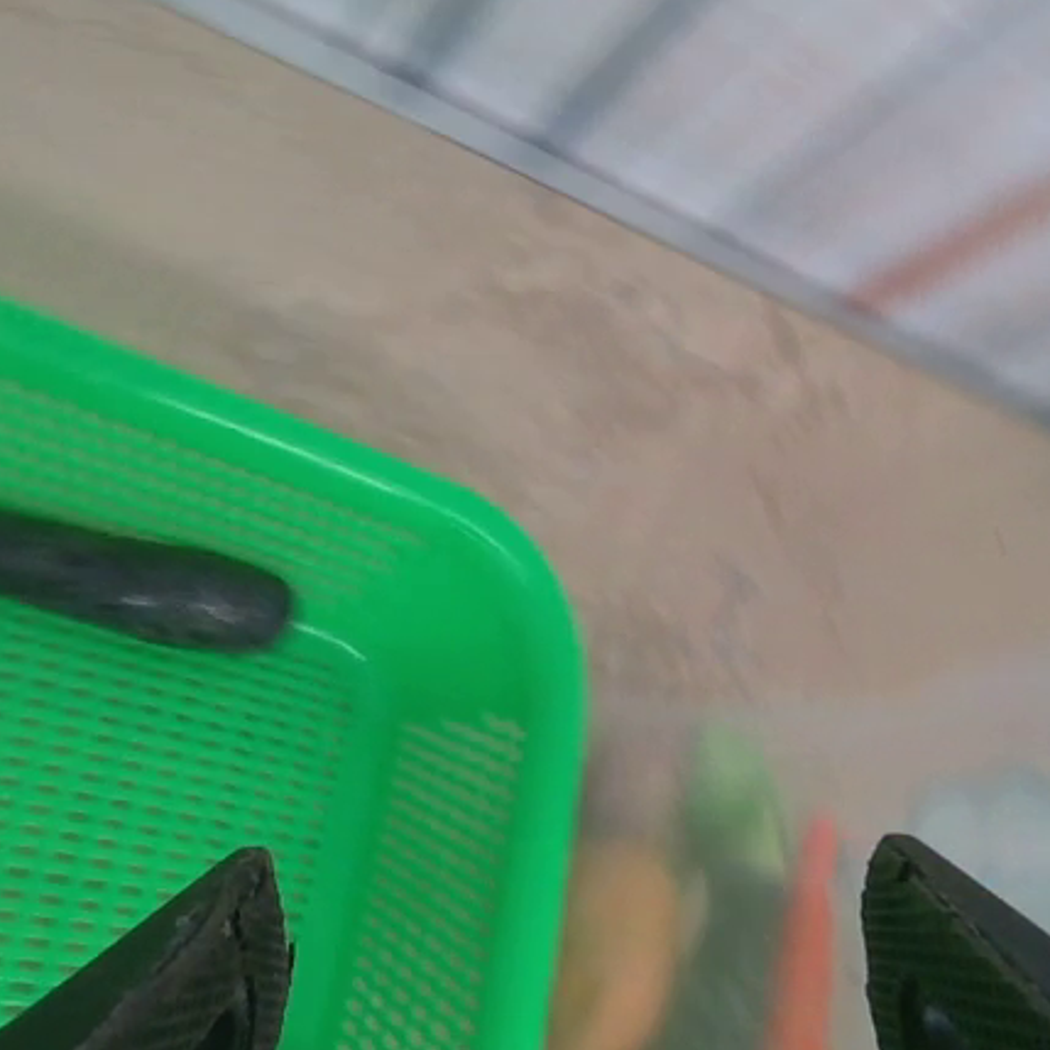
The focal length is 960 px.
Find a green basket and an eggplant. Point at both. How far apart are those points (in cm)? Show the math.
Green basket: at (11, 774), depth ≈ 30.9 cm
Eggplant: at (179, 595), depth ≈ 31.7 cm
Offset in the image plane ≈ 7.8 cm
Depth offset = 31.7 - 30.9 = 0.8 cm
Total distance = √(offset in the image plane² + depth offset²) = √(7.8² + 0.8²) = 7.8 cm
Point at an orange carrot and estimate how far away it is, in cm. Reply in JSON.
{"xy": [808, 958], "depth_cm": 35.5}
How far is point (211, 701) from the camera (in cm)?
34.9
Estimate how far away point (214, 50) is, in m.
0.42
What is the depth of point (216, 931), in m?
0.08
